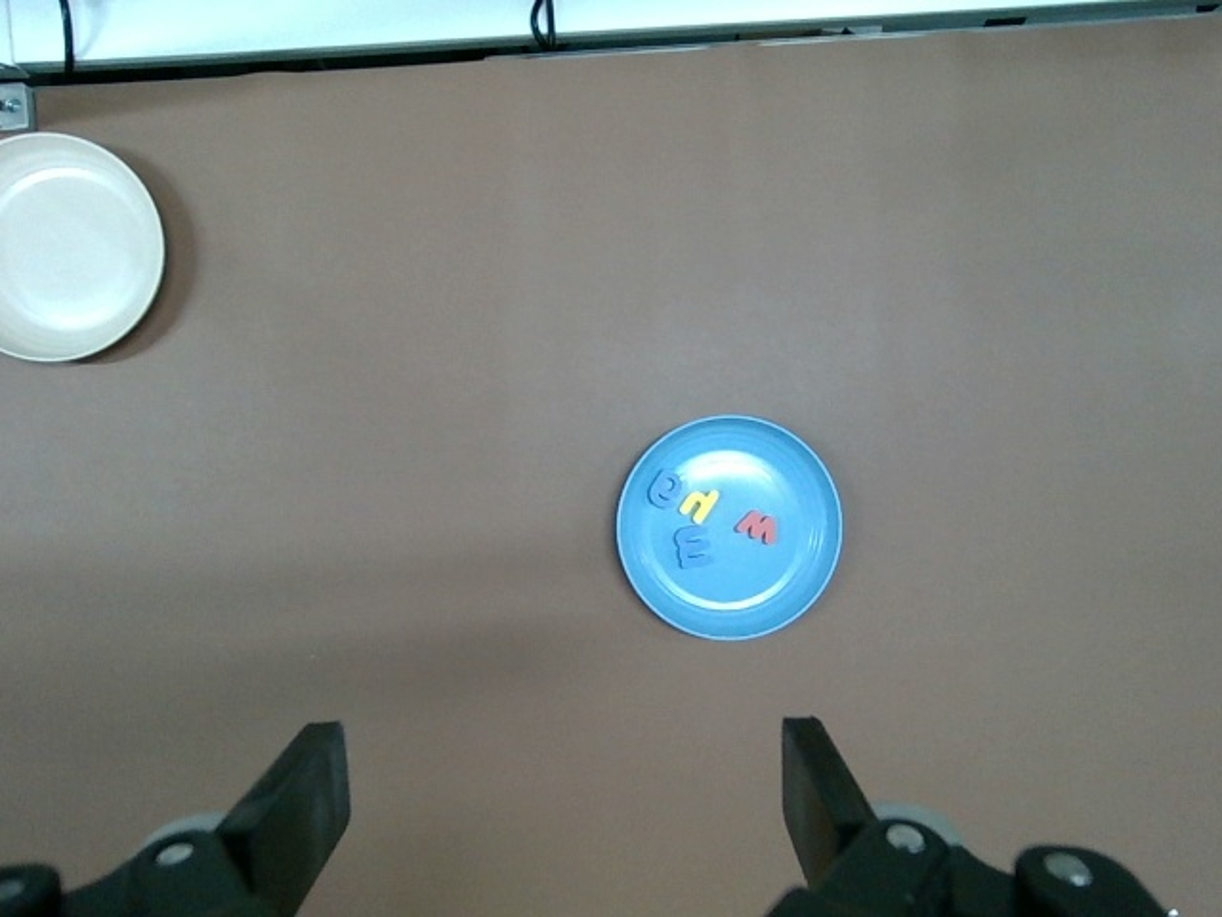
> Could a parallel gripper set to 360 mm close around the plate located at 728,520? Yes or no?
yes
